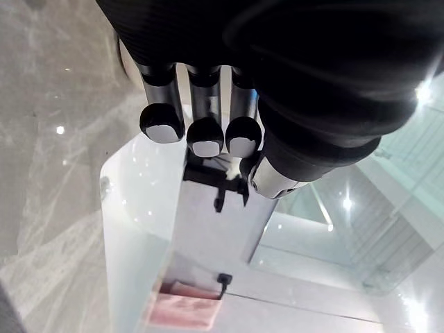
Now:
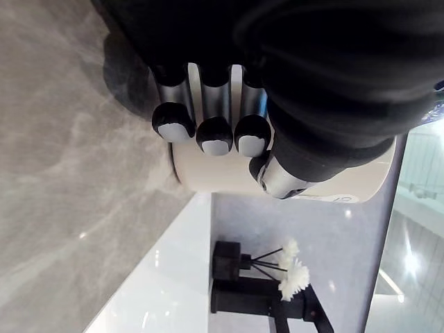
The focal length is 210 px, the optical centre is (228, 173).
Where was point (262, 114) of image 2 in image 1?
on the gripper
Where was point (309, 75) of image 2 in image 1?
on the gripper
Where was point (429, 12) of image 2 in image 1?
on the gripper
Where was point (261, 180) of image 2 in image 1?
on the gripper
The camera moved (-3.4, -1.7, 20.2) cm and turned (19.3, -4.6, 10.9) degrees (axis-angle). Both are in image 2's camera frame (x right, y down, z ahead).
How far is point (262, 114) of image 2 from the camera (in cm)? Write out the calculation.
Same point in image 1: it moves with the camera, so can't triangulate
Depth ≈ 11.6 cm
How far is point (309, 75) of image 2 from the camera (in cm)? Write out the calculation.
Same point in image 1: it moves with the camera, so can't triangulate
Depth ≈ 5.5 cm
